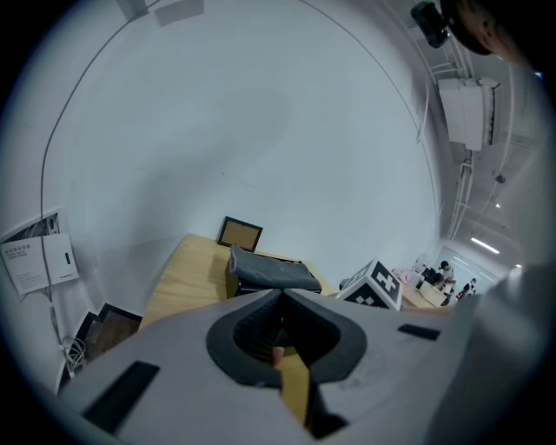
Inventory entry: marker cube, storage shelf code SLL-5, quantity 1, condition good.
Question: Is the surface at 303,204 further back in the scene than the surface at 261,109? (Y/N)
Answer: Y

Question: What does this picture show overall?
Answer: It is a wide-angle view past a gripper of an indoor space with a large plain wall, a tan surface holding a folded dark item, a patterned cube, and people in the background.

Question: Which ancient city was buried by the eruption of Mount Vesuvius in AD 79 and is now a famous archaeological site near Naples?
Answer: The city was Pompeii.

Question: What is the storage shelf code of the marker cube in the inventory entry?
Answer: SLL-5

Question: Please determine how far apart the surface at 386,145 and the surface at 303,204 are.
Answer: 28.6 inches

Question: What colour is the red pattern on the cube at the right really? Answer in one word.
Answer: Black

Question: Do you think the box at 232,282 or the surface at 274,108 is closer to the camera?
Answer: the box at 232,282

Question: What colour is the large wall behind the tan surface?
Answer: White, slightly bluish

